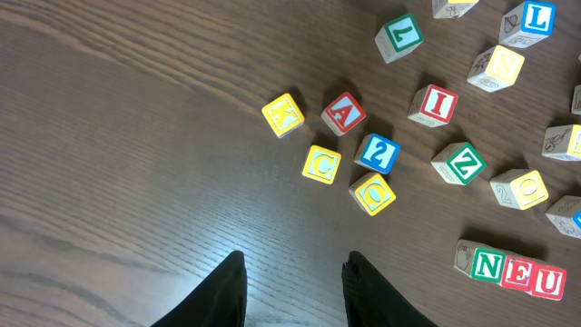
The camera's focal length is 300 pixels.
Q1. With the camera looking straight north, which compass direction, east or west, leads from the green-faced cube located at (400, 37) toward the yellow block located at (285, 118)?
A1. west

Q2. If this photo were printed on clear film and viewed from the front, would the green-faced cube located at (400, 37) be on the right or left of the yellow block located at (285, 118)?
A2. right

Q3. Suppose the image is rotated 180 degrees. Which of the green-faced cube located at (400, 37) or the yellow block located at (285, 118) would end up nearer the top edge?
A3. the yellow block

